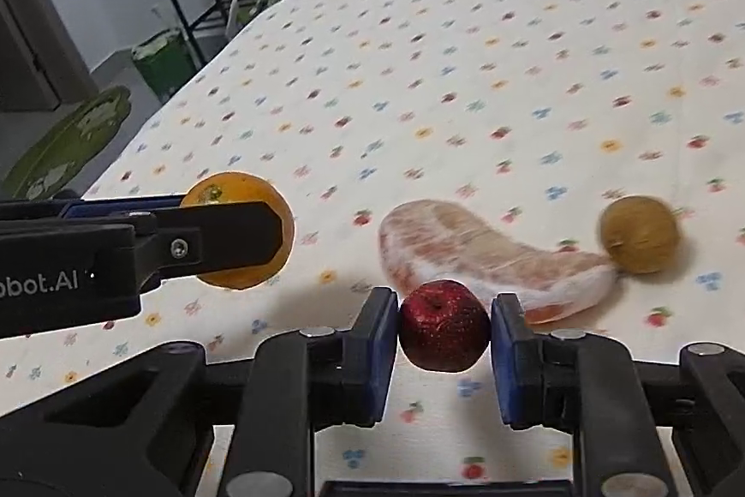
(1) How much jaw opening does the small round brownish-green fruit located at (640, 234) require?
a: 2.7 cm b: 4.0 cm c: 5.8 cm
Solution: a
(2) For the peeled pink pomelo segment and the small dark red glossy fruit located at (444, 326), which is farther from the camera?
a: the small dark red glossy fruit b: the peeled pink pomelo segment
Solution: b
